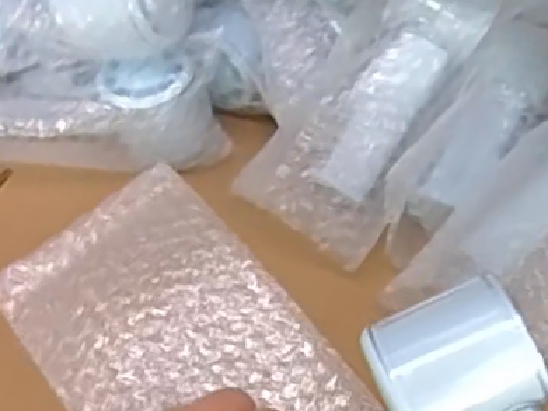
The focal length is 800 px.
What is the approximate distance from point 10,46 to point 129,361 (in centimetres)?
19.8

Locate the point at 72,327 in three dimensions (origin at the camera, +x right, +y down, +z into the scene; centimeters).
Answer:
(-10.4, 6.4, 41.9)

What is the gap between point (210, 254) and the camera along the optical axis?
0.425m

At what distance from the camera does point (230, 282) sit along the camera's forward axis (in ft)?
1.369

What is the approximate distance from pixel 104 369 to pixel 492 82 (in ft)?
0.898

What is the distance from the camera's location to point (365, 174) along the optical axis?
0.435 metres

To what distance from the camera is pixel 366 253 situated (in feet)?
1.437

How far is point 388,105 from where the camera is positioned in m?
0.433

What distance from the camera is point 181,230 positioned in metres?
0.434

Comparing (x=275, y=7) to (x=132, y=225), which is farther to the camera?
(x=275, y=7)

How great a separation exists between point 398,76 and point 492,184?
0.077 meters

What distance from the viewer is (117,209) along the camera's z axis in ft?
1.487

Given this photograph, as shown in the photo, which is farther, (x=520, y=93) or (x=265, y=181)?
(x=520, y=93)

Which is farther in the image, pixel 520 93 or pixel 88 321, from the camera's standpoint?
pixel 520 93

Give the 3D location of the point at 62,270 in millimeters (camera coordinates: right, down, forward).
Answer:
(-114, 35, 440)

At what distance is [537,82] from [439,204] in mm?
116

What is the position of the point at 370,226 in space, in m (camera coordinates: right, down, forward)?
(0.053, 0.012, 0.436)

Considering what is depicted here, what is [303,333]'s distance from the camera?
0.401m

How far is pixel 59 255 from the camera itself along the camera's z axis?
0.444 meters

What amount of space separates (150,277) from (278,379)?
0.286 feet

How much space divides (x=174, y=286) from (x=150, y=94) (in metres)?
0.121
